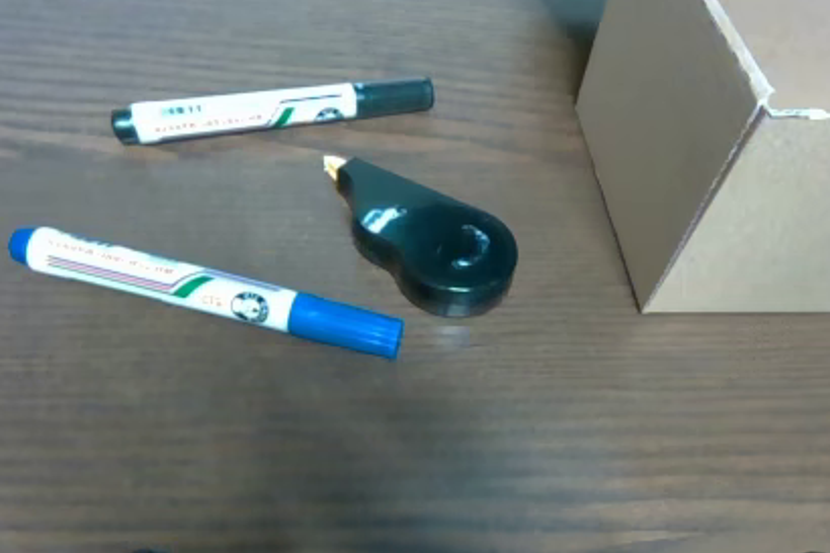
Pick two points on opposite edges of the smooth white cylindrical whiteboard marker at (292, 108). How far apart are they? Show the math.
Real span ≈ 14.0 cm
Edge pixels: (112, 125), (434, 96)
Apparent span = √((434 - 112)² + (125 - 96)²) = 323 px
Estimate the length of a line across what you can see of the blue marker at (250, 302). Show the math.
Real span ≈ 14.0 cm
Edge pixels: (10, 241), (400, 341)
Apparent span = √((400 - 10)² + (341 - 241)²) = 403 px
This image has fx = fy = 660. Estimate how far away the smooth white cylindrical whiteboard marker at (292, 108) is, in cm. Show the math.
Distance = focal length × real span / apparent span = 660 × 14.0 / 323 = 28.6 cm
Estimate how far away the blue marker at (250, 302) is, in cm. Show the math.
Distance = focal length × real span / apparent span = 660 × 14.0 / 403 = 22.9 cm
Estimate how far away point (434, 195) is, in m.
0.264
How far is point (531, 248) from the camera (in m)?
0.279
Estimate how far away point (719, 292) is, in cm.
25.7
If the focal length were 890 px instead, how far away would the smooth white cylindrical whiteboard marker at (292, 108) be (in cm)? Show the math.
Distance = focal length × real span / apparent span = 890 × 14.0 / 323 = 38.6 cm
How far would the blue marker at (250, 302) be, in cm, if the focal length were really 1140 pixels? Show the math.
Distance = focal length × real span / apparent span = 1140 × 14.0 / 403 = 39.6 cm
